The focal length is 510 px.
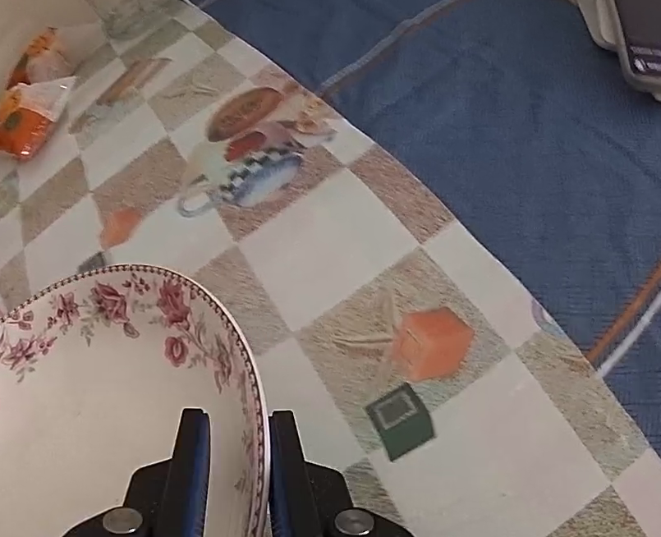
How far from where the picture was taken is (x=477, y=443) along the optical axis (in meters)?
0.16

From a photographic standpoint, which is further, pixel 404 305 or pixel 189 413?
pixel 404 305

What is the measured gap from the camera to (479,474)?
15.7 centimetres

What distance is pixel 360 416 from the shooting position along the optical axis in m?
0.18

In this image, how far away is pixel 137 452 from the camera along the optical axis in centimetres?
14.3

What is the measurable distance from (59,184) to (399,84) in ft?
0.83

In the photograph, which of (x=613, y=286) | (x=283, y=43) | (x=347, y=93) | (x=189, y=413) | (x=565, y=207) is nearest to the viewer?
(x=189, y=413)

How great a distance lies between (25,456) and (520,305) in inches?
7.80

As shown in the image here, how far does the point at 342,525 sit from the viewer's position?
0.255 feet

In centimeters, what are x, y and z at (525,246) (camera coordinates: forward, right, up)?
(19.7, 8.0, 0.9)

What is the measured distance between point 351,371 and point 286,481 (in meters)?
0.10

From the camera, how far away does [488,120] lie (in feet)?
0.78

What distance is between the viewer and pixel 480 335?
183 mm

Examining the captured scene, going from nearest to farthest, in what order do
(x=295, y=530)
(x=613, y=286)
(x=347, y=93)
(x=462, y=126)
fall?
(x=295, y=530) → (x=613, y=286) → (x=462, y=126) → (x=347, y=93)

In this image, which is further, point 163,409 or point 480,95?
point 480,95

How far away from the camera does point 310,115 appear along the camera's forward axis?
279mm

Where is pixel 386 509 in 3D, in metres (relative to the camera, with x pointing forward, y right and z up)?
(0.160, 0.022, -0.082)

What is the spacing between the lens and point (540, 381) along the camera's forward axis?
0.17 meters

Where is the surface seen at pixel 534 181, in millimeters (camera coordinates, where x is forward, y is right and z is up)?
(211, 92, 38)

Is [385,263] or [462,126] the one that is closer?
[385,263]

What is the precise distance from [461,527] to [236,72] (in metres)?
0.30

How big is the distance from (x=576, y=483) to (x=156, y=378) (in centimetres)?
14.5

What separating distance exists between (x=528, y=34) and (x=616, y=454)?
0.23m
